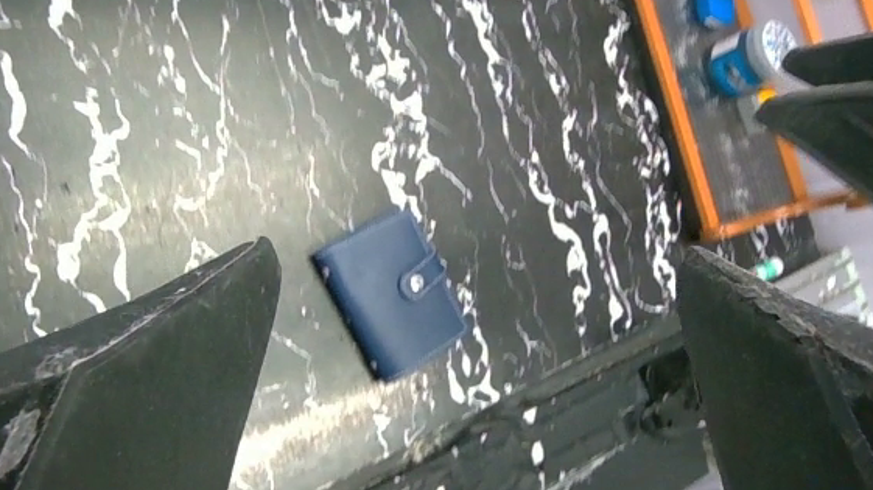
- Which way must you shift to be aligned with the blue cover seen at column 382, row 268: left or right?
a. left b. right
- a
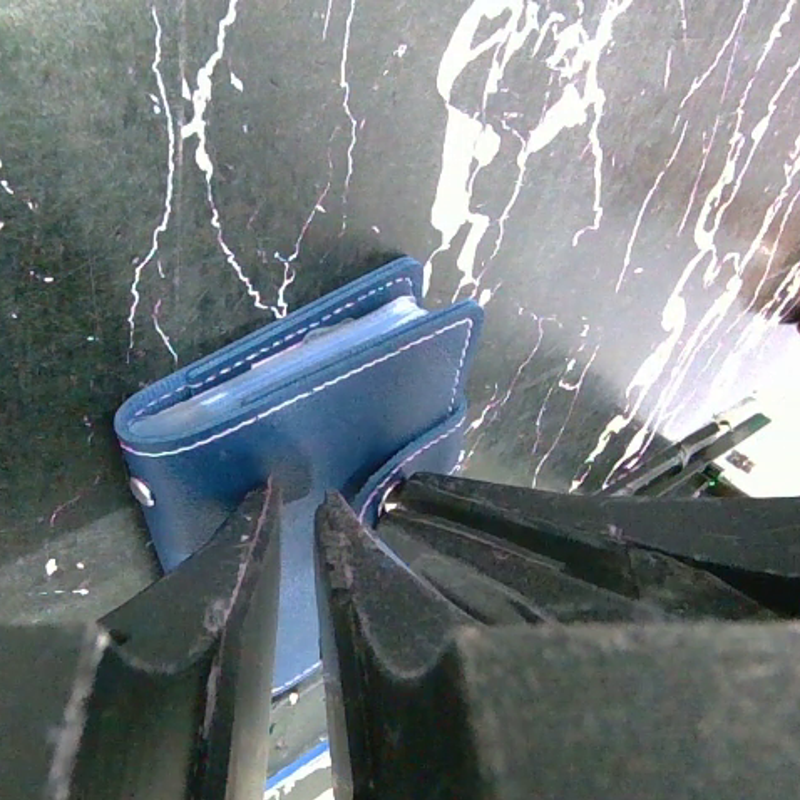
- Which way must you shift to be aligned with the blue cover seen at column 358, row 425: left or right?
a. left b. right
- b
